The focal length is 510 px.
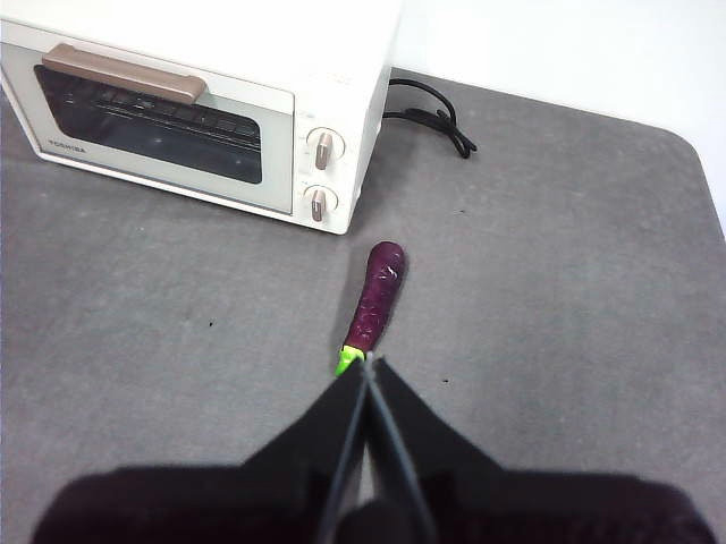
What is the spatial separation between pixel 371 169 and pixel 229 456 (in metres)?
0.409

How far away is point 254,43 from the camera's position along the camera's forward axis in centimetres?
46.4

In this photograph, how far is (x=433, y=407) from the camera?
0.512 m

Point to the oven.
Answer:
(205, 102)

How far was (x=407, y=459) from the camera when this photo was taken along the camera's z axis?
0.081 metres

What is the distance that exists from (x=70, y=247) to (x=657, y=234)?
735 millimetres

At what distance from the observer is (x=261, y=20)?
48.7 cm

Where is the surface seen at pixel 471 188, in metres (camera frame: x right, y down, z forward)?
(0.137, -0.113, 0.707)

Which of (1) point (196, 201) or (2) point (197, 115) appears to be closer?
(2) point (197, 115)

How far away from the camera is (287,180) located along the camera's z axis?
531 mm

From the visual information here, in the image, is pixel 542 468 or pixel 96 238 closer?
pixel 542 468

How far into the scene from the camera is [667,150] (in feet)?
2.730

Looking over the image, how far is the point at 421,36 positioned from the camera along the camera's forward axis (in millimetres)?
802

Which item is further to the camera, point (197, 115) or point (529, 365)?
point (529, 365)

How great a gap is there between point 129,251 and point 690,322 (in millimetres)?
661

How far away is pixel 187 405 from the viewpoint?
1.554 ft

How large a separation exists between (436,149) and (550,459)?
17.48 inches

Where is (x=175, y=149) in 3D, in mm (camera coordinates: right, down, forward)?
(-206, -127, 538)

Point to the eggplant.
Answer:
[374, 304]
